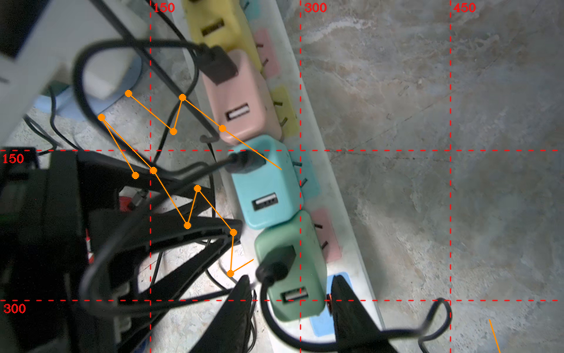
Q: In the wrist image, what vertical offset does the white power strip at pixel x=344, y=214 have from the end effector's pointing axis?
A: 0.005m up
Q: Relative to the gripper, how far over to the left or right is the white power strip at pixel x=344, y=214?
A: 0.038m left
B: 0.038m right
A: B
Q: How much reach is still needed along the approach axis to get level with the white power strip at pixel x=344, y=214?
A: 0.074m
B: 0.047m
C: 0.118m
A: B
